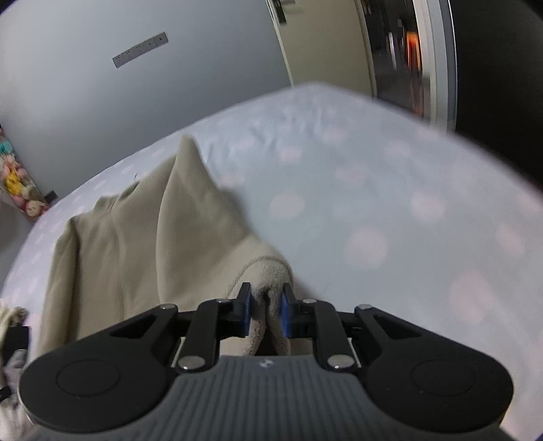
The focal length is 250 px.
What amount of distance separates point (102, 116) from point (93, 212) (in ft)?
4.778

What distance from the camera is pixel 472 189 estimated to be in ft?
1.195

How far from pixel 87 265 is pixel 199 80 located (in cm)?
152.2

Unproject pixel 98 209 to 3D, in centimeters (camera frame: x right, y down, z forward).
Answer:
(-39.6, -4.0, 48.6)

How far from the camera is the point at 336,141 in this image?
1.927 feet

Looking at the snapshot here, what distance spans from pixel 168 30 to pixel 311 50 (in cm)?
99.6

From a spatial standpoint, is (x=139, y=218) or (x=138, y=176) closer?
(x=139, y=218)

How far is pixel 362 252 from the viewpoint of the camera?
14.00 inches

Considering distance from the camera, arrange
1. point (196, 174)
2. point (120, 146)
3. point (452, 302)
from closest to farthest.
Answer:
point (452, 302)
point (196, 174)
point (120, 146)

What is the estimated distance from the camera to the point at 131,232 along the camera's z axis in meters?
0.449

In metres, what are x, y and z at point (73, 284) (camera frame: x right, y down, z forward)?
(-0.430, 0.127, 0.421)

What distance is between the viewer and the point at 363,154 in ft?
1.696

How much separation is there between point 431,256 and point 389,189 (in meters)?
0.154

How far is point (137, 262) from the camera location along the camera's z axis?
421 mm

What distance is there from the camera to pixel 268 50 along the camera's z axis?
1.454 meters

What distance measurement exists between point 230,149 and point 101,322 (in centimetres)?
55.9

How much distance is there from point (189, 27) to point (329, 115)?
1.329 metres

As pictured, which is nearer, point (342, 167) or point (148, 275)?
point (148, 275)

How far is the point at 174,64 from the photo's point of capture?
138.1cm

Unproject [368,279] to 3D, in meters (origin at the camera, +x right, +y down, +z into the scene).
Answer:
(0.133, 0.071, 0.322)

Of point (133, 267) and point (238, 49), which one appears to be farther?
point (238, 49)

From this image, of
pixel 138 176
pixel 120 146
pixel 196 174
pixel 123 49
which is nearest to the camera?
pixel 196 174

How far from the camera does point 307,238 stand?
39.4 centimetres
